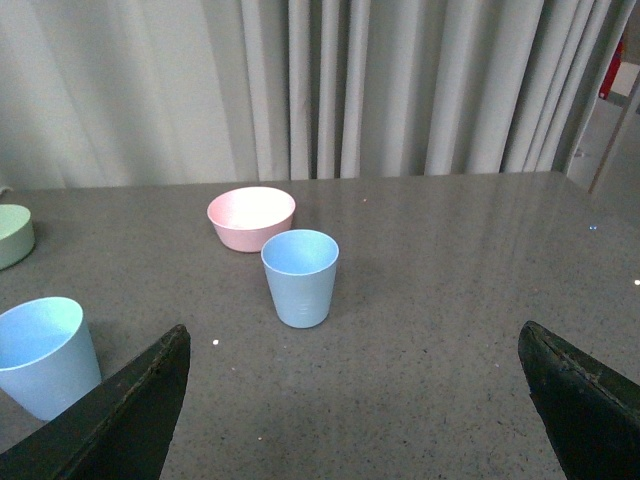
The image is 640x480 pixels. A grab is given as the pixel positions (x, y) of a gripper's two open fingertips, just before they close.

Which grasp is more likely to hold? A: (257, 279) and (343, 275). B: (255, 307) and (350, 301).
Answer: A

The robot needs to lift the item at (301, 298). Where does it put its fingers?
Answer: [[257, 275], [344, 270]]

